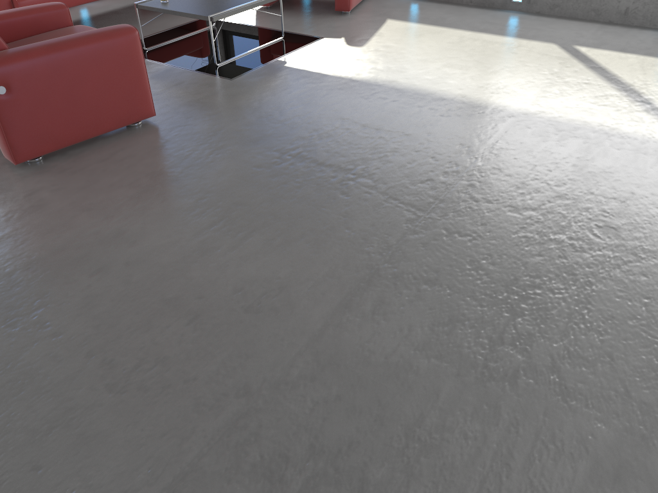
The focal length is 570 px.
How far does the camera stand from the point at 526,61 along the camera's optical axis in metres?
5.07

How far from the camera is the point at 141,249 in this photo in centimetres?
287

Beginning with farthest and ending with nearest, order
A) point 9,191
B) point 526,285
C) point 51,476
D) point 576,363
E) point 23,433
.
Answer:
point 9,191 → point 526,285 → point 576,363 → point 23,433 → point 51,476

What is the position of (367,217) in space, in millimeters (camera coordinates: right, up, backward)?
(210, 158, -3073)

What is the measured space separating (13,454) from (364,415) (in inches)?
47.2

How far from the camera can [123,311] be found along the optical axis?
249 cm

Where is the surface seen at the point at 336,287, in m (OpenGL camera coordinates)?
(0.03, -0.19, -2.60)

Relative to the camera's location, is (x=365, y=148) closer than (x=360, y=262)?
No

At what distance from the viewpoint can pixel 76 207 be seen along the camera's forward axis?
3.21 metres

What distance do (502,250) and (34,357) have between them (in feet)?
7.04

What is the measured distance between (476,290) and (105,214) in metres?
2.02

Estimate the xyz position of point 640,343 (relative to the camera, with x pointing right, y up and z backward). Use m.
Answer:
(1.25, -0.39, -2.29)

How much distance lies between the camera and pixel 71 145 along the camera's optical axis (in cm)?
375

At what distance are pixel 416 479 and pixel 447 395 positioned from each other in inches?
14.7

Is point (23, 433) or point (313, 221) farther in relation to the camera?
point (313, 221)

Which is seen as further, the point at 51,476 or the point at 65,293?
the point at 65,293

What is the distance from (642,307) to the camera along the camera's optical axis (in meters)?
2.46

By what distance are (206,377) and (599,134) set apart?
3107 millimetres

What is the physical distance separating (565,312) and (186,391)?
63.2 inches

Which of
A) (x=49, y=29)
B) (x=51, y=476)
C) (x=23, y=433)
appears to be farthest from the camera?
(x=49, y=29)

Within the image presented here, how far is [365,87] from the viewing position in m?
4.63

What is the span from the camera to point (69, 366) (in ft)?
7.34

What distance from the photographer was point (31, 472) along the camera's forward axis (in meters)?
1.87
